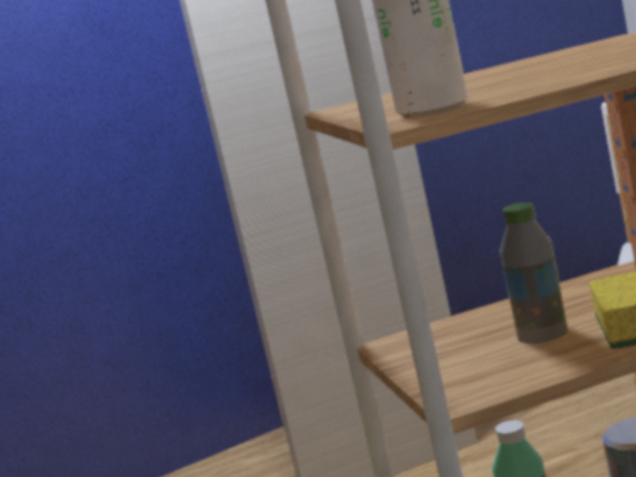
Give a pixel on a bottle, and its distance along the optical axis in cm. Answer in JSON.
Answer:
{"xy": [532, 277], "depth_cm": 117.0}

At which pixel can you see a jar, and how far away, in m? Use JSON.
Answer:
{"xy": [417, 34], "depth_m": 1.027}

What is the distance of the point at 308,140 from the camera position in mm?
1252

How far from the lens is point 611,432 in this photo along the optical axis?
129.2cm

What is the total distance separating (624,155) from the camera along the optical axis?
1.280 metres

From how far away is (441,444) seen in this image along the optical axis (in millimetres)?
1048

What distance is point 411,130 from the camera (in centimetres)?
100.5

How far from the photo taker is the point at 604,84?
1.041 m

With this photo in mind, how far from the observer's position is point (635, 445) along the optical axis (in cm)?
125.1
